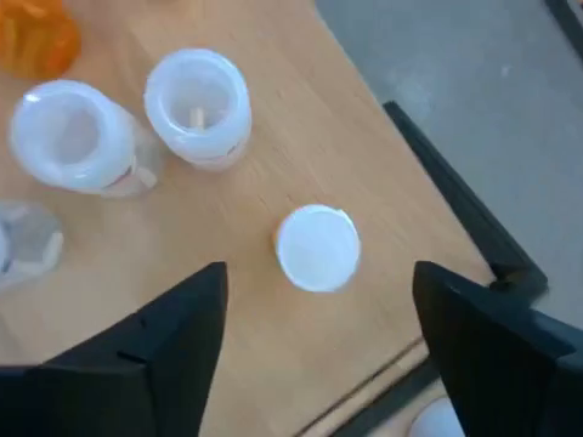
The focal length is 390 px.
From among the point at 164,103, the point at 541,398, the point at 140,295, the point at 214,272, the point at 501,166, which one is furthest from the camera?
the point at 501,166

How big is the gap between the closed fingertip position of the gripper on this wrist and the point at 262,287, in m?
0.079

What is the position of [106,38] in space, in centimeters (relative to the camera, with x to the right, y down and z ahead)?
(-8.2, -8.0, 17.4)

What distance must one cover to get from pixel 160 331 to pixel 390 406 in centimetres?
16.3

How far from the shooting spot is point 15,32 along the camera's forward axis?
155 mm

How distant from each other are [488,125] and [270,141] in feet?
2.360

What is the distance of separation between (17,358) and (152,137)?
0.370 feet

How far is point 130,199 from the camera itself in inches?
6.91

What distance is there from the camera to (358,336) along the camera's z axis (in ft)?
0.617

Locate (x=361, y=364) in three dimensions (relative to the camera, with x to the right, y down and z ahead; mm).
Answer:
(33, 70, 188)

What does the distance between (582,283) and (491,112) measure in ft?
1.289

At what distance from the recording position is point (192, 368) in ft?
0.252

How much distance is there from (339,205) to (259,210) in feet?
0.124

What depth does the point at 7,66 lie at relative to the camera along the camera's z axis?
0.530 ft

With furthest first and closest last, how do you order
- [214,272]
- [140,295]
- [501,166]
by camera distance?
[501,166], [140,295], [214,272]

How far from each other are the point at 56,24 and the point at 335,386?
200 millimetres

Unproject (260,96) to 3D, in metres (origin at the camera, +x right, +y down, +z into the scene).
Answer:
(-0.014, -0.057, 0.183)

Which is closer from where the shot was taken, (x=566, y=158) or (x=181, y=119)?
(x=181, y=119)

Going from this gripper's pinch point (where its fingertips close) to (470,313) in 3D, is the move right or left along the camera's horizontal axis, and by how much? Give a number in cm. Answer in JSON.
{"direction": "right", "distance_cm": 2.5}

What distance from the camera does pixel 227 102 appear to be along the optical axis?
0.389ft

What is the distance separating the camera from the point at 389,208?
0.190 m

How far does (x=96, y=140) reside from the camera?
11.9cm

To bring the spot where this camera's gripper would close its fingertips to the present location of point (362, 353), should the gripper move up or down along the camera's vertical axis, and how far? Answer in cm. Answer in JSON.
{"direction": "down", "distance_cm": 4.6}

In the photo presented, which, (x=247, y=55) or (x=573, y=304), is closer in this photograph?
(x=247, y=55)

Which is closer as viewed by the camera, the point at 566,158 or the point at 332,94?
the point at 332,94

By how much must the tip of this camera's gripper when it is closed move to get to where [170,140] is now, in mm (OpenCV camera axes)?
(-48, -42, 10)

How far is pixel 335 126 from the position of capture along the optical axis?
0.612 feet
